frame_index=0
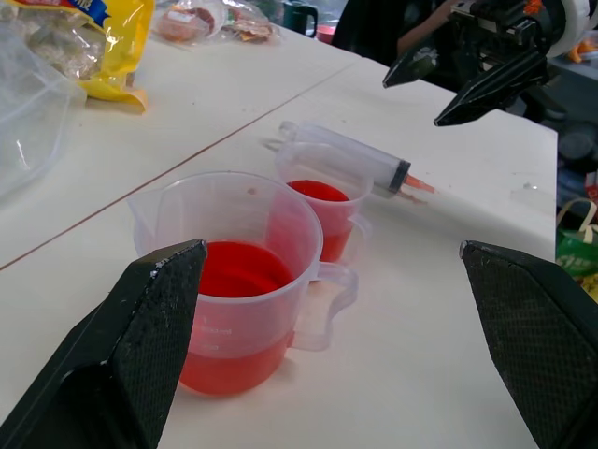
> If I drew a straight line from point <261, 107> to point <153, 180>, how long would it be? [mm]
about 206 millimetres
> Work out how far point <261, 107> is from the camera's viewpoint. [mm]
about 495 millimetres
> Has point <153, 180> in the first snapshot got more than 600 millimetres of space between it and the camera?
no
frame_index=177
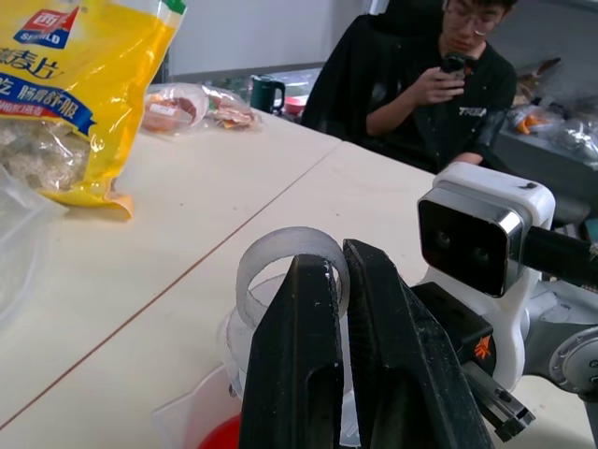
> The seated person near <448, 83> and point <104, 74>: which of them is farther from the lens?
the seated person near <448, 83>
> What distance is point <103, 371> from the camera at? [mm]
about 258 millimetres
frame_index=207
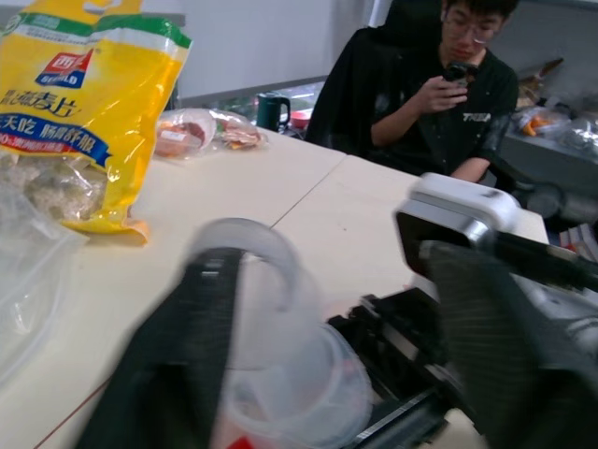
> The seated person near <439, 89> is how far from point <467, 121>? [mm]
about 169 millimetres
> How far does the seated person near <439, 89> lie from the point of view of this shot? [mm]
about 971 millimetres
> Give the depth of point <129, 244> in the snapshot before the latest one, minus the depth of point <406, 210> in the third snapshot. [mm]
211 millimetres
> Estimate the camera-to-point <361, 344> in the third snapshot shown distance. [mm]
about 177 millimetres
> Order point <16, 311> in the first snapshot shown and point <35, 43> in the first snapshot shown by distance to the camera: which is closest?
point <16, 311> in the first snapshot shown
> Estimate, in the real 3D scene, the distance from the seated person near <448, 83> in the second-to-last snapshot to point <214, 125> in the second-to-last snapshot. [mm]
about 653 millimetres
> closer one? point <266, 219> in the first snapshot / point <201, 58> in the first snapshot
point <266, 219> in the first snapshot
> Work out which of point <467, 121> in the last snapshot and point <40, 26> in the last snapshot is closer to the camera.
point <40, 26> in the last snapshot
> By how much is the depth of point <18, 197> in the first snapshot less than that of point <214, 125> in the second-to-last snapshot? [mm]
343 millimetres
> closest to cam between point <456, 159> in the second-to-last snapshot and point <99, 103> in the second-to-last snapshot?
point <99, 103> in the second-to-last snapshot
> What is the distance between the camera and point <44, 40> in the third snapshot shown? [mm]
about 431 millimetres
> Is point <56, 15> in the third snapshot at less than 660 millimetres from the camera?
yes
